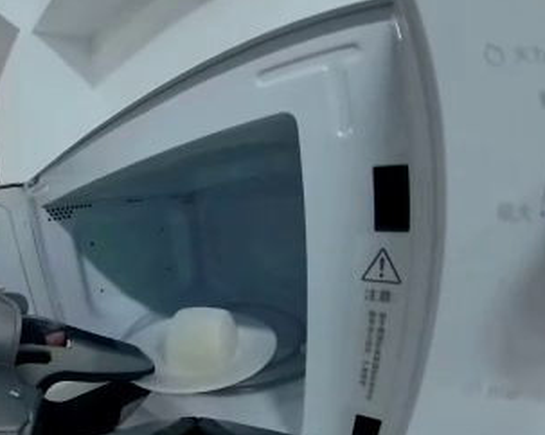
* **plate position in the image:** (x=252, y=356)
* **distance from camera to the food:** 20.3 cm
* **more distant: the spot at (x=202, y=74) or the spot at (x=62, y=241):** the spot at (x=62, y=241)
